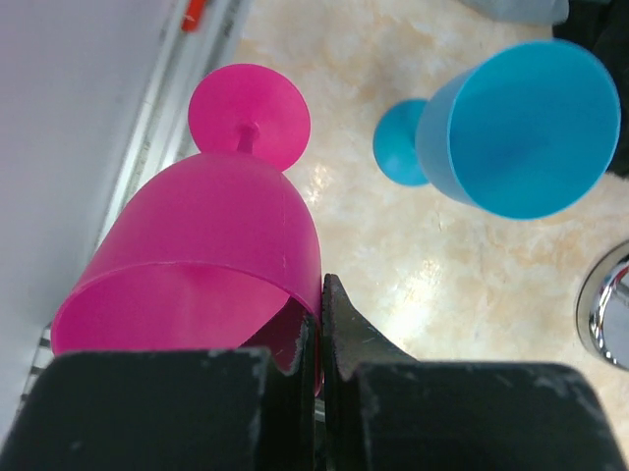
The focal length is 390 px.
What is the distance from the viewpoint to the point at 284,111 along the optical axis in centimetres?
21.9

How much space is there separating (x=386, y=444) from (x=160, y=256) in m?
0.078

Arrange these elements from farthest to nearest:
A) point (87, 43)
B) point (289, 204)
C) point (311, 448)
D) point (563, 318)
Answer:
point (563, 318) > point (87, 43) > point (289, 204) > point (311, 448)

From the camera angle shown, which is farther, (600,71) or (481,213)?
(481,213)

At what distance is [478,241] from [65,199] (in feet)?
1.148

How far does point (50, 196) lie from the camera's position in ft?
0.849

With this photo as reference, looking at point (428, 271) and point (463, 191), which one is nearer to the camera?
point (463, 191)

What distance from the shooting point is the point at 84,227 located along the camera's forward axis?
33.5 centimetres

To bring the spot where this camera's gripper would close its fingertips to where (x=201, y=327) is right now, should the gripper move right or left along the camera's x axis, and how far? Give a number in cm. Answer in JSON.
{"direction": "left", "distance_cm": 4.8}

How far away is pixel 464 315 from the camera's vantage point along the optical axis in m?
0.379

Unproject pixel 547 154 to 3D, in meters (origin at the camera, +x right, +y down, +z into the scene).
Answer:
(0.131, -0.047, 0.218)

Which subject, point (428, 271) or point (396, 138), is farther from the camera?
point (428, 271)

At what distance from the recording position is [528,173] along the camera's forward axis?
0.732 feet

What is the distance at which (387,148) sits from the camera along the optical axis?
329 mm

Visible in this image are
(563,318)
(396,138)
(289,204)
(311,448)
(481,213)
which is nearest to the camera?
(311,448)

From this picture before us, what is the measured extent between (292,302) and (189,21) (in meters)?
0.312

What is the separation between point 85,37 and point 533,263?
0.406 meters

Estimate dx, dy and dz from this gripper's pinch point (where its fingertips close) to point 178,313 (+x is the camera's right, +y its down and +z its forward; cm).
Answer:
(-5.6, 1.1, 0.1)

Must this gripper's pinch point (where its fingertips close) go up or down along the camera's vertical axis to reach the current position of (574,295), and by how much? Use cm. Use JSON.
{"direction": "down", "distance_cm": 4.2}

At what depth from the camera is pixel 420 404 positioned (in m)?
0.031

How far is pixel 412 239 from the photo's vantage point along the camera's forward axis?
1.168ft

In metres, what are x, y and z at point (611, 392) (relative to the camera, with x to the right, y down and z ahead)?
(0.322, 0.172, 0.419)

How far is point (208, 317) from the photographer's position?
0.156 metres

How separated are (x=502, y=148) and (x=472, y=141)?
2.4 centimetres

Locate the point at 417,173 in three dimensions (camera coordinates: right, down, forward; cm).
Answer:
(8.6, -5.5, 33.6)

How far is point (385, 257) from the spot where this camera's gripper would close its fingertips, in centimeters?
21.7

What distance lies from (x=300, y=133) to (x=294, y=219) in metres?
0.112
